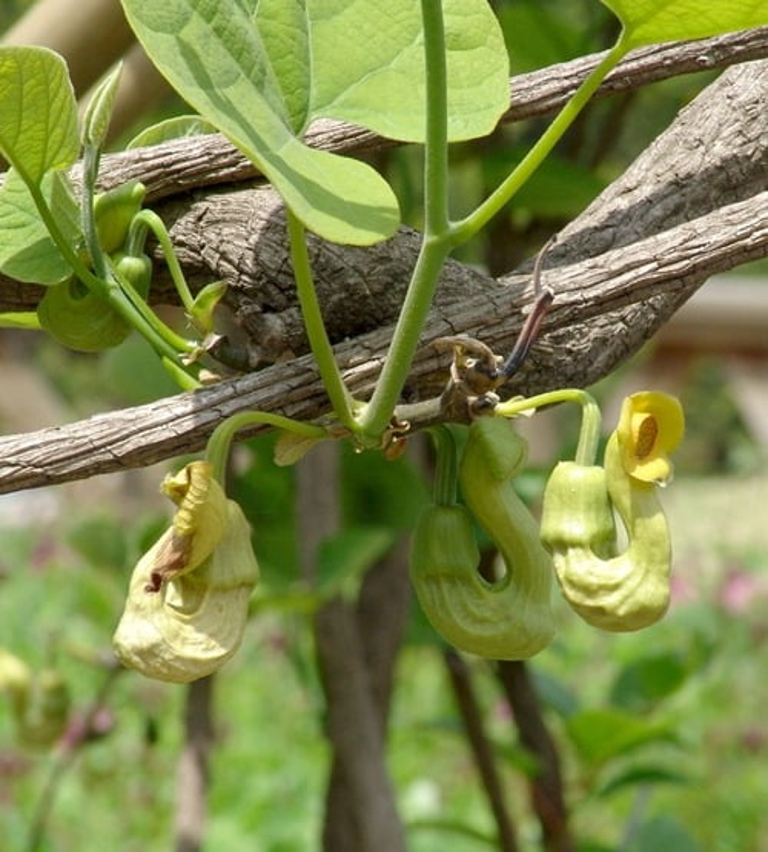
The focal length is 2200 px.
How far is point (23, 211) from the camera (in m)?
0.371
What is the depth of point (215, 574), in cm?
33.6
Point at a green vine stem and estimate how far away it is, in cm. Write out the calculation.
Location: (463, 227)
Edges: (380, 433), (619, 40)
Span in the image = sqrt((619 - 380)**2 + (433 - 40)**2) = 460 px
True span ~ 6.8 cm
Distance = focal length * true span / span in the image = 2200 * 6.8 / 460 = 32.5 cm
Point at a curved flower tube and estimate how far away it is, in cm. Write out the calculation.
Location: (458, 556)
Edges: (483, 418), (489, 657)
Span in the image = sqrt((489 - 483)**2 + (657 - 418)**2) = 239 px
True span ~ 3.8 cm
Distance = focal length * true span / span in the image = 2200 * 3.8 / 239 = 35.0 cm
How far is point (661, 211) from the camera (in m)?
0.395
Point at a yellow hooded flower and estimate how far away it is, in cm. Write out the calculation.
Location: (189, 585)
Edges: (165, 679), (209, 464)
Span in the image = sqrt((209 - 165)**2 + (679 - 464)**2) = 219 px
True span ~ 3.3 cm
Distance = focal length * true span / span in the image = 2200 * 3.3 / 219 = 33.2 cm
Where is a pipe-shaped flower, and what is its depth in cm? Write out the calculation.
Location: (593, 519)
Edges: (599, 627), (642, 393)
Span in the image = sqrt((642 - 599)**2 + (627 - 393)**2) = 238 px
True span ~ 3.7 cm
Distance = focal length * true span / span in the image = 2200 * 3.7 / 238 = 34.2 cm
